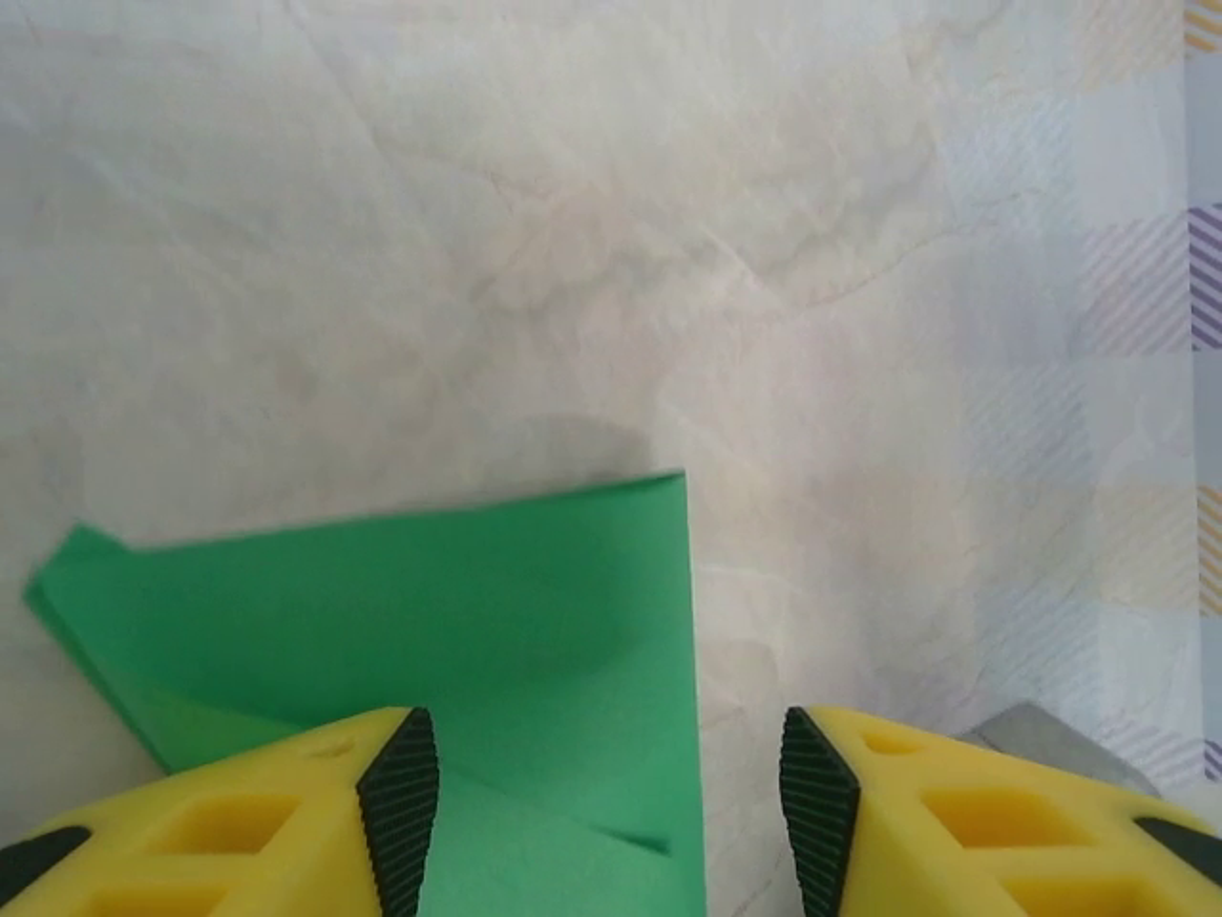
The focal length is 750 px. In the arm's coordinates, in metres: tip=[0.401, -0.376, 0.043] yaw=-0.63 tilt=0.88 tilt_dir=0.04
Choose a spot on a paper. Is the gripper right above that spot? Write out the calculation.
Paper: at (440, 621)
Spot straight below the gripper: (506, 710)
Offset right in the picture ~ -0.011 m
Offset up in the picture ~ 0.013 m
Picture right, in the arm's axes = (cos(yaw), sin(yaw)) = (cos(-0.63), sin(-0.63)) = (0.808, -0.589)
Picture up, in the arm's axes = (-sin(yaw), cos(yaw)) = (0.589, 0.808)
Move = offset right * picture right + offset up * picture up = -0.011 * (0.808, -0.589) + 0.013 * (0.589, 0.808) = (-0.001, 0.017) m
Target = tip + move = (0.401, -0.376) + (-0.001, 0.017) = (0.400, -0.359) m
Distance to move = sqrt((-0.001)**2 + 0.017**2) = 0.017 m
Lined up (within 0.02 m)? 0.017 < 0.02, so yes
